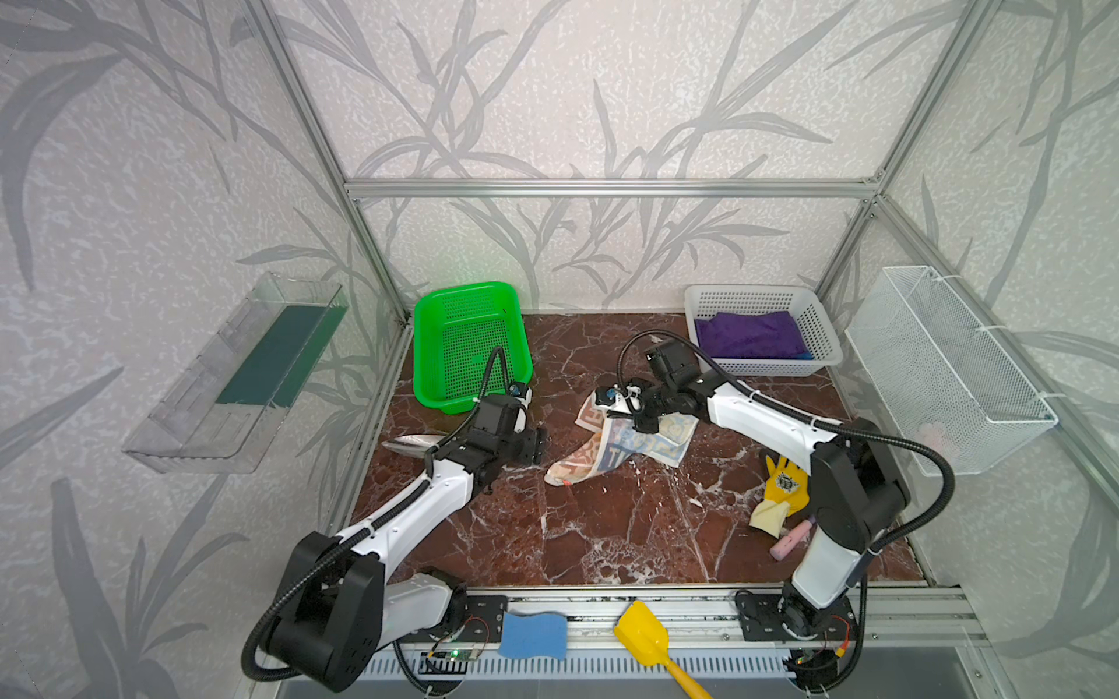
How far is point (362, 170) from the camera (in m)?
0.951
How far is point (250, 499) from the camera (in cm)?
73.2
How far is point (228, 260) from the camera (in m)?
0.685
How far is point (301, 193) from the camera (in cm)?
85.7
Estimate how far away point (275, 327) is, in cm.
76.6
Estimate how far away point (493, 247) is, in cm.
111.7
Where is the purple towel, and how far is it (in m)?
(771, 333), 1.152 m
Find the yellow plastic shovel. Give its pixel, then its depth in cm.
(641, 632), 72.9 cm
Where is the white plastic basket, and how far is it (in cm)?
(801, 300), 117.1 cm
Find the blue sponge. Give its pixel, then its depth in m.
(524, 632), 0.713 m
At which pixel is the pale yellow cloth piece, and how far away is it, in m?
(769, 516), 0.846 m
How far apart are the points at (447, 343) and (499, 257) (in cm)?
27.2
